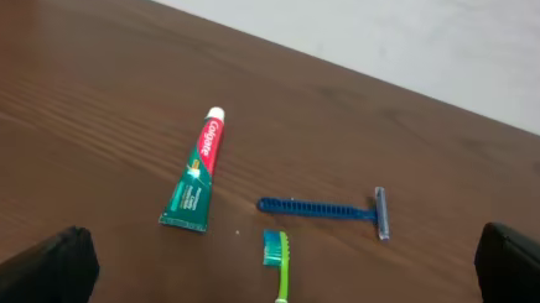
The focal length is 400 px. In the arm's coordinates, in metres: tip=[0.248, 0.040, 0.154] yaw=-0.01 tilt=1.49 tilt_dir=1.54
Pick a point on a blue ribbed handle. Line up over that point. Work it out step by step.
Blue ribbed handle: pixel (269, 205)
Where the gripper would land: below the picture
Error right in the picture ≈ 0.039 m
Error up in the picture ≈ 0.175 m
Picture right, in the arm's axes = (cos(yaw), sin(yaw)) = (cos(-0.01), sin(-0.01)) = (1.000, -0.010)
Picture up, in the arm's axes = (-sin(yaw), cos(yaw)) = (0.010, 1.000)
Move = error right * picture right + error up * picture up = 0.039 * (1.000, -0.010) + 0.175 * (0.010, 1.000) = (0.041, 0.175) m
New position = tip + move = (0.248, 0.040) + (0.041, 0.175) = (0.289, 0.215) m
Length of the move = sqrt(0.041^2 + 0.175^2) = 0.180 m
Lined up already (within 0.02 m)? 0.180 >= 0.02, so no
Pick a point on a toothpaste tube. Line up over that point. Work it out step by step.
Toothpaste tube: pixel (183, 214)
Where the gripper would land: below the picture
Error right in the picture ≈ -0.025 m
Error up in the picture ≈ 0.147 m
Picture right, in the arm's axes = (cos(yaw), sin(yaw)) = (cos(-0.01), sin(-0.01)) = (1.000, -0.010)
Picture up, in the arm's axes = (-sin(yaw), cos(yaw)) = (0.010, 1.000)
Move = error right * picture right + error up * picture up = -0.025 * (1.000, -0.010) + 0.147 * (0.010, 1.000) = (-0.024, 0.147) m
New position = tip + move = (0.248, 0.040) + (-0.024, 0.147) = (0.224, 0.187) m
Length of the move = sqrt((-0.024)^2 + 0.147^2) = 0.149 m
Lined up already (within 0.02 m)? 0.149 >= 0.02, so no
